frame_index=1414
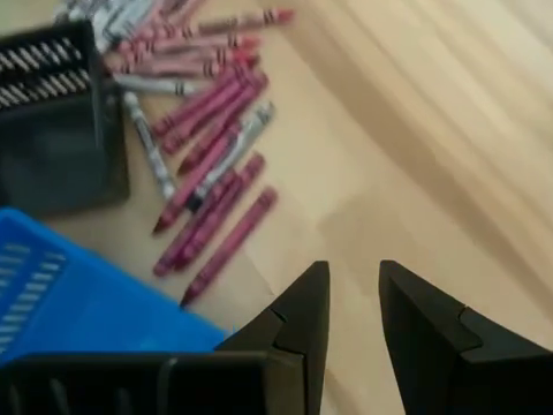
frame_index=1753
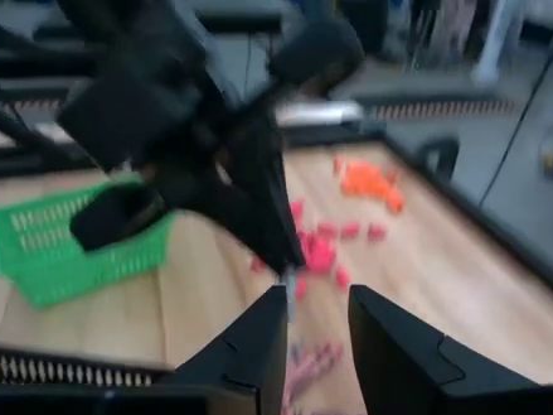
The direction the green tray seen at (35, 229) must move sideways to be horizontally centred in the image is right.
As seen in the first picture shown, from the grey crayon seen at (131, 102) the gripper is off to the right.
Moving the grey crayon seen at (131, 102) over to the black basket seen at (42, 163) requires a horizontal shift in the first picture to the left.
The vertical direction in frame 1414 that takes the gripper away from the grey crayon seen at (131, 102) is down.
